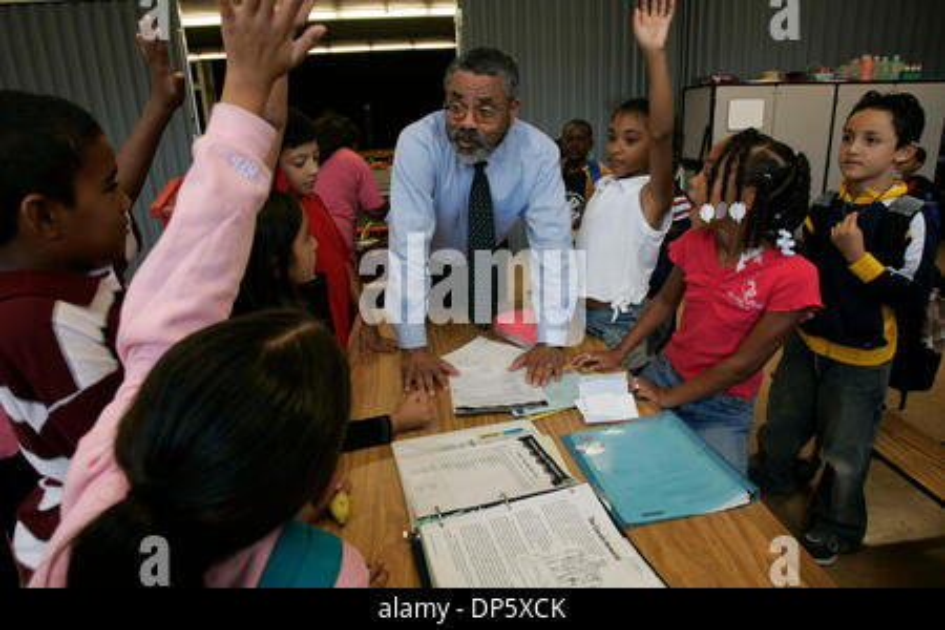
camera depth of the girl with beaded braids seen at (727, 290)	1277 mm
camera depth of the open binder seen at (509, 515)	884 mm
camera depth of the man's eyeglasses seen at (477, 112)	1460 mm
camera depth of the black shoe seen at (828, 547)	1612 mm
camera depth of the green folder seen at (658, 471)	985 mm
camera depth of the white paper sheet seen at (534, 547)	836 mm
